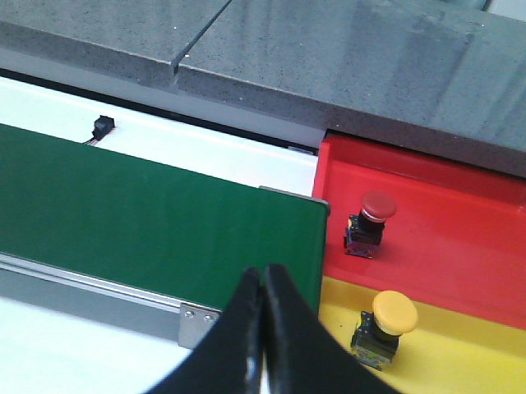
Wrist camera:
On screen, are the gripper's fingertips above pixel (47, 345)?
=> Yes.
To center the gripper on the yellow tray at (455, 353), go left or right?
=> Right.
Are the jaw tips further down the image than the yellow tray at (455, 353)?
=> No.
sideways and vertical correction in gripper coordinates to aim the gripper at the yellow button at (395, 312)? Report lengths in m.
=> Right 0.107 metres, down 0.143 metres.
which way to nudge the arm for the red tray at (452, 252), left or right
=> Right.
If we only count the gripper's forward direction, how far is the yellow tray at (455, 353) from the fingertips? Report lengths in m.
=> 0.220 metres.
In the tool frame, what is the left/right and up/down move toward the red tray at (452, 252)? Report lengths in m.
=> Right 0.229 metres, down 0.178 metres.
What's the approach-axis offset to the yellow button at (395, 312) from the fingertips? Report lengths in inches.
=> 7.1 inches.
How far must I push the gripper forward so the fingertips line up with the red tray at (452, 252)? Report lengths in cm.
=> 34.3 centimetres.
